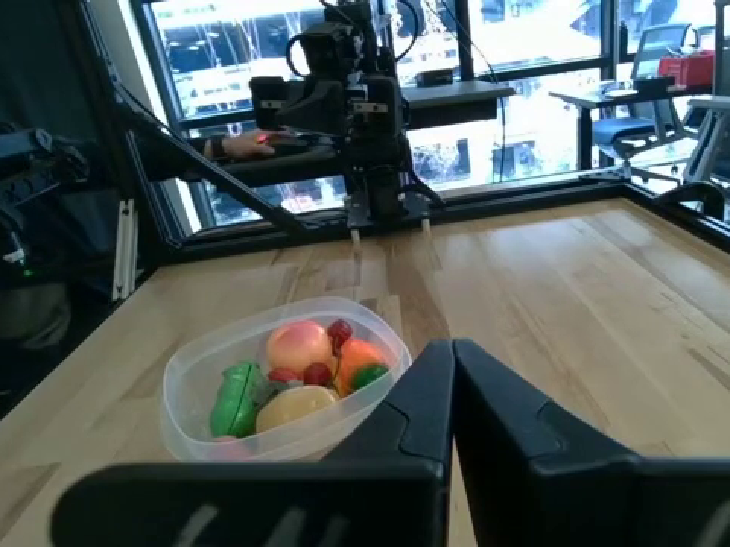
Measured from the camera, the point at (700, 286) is 17.9 inches away.
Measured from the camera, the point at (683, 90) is 76.4 inches away.
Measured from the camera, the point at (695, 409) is 12.2 inches away.
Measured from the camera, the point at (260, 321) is 17.5 inches away.
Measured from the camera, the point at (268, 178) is 43.8 inches away.
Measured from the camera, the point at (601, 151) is 111.3 inches away.
